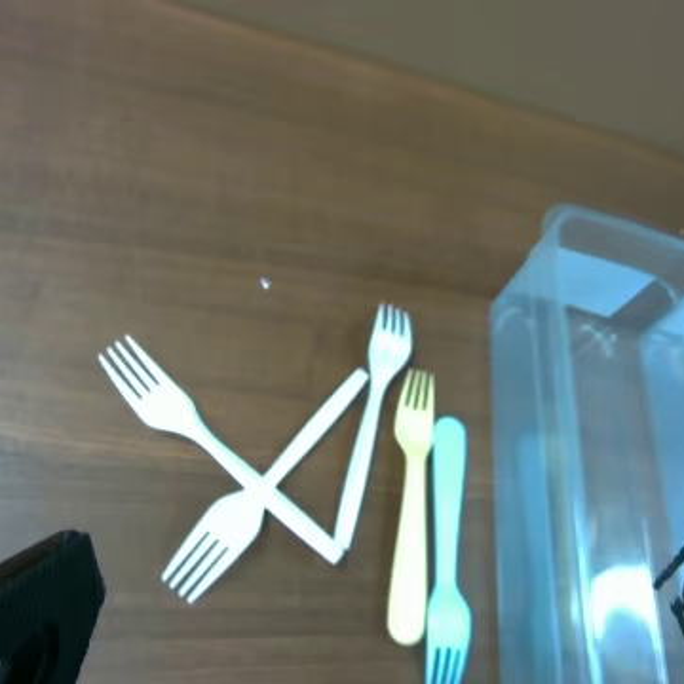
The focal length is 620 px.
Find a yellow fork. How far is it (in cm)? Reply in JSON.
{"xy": [411, 502], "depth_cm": 36.2}
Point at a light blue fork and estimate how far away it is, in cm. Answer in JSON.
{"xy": [449, 513], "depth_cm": 37.1}
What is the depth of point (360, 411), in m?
0.387
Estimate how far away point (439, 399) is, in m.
0.411
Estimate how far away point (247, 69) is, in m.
0.496
